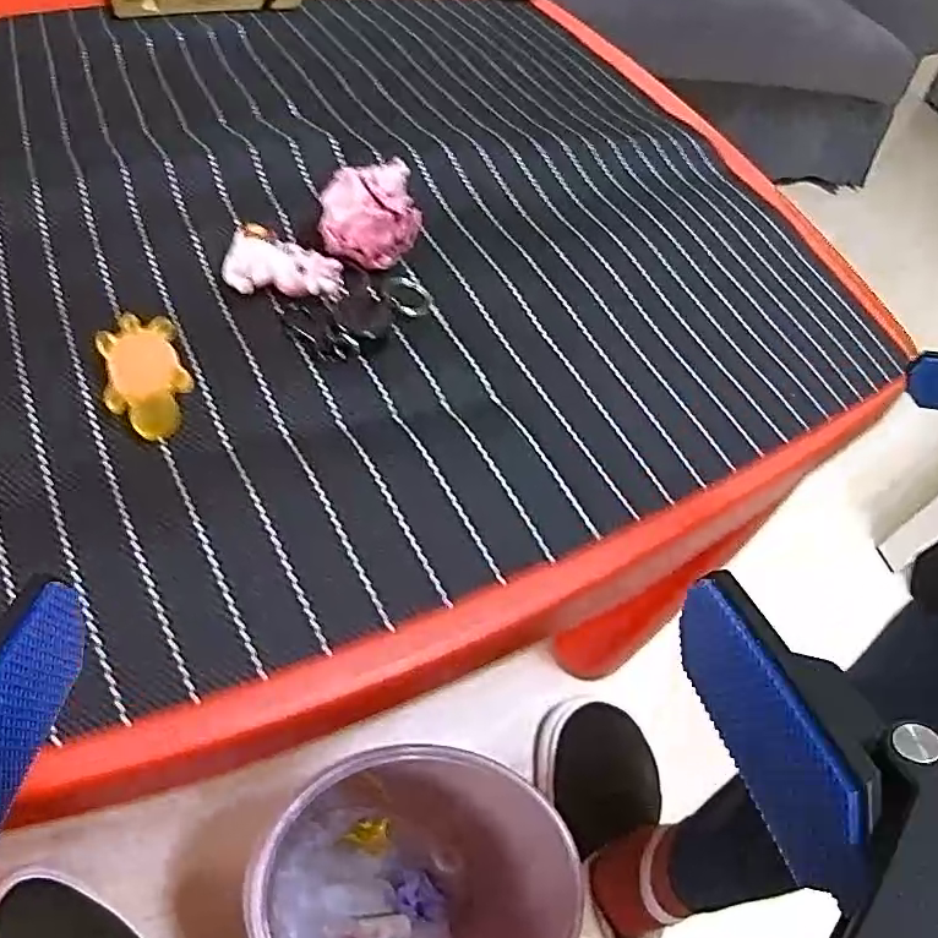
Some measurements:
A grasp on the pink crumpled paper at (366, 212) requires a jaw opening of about 4.2 centimetres.
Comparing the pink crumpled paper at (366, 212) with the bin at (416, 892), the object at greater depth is the bin.
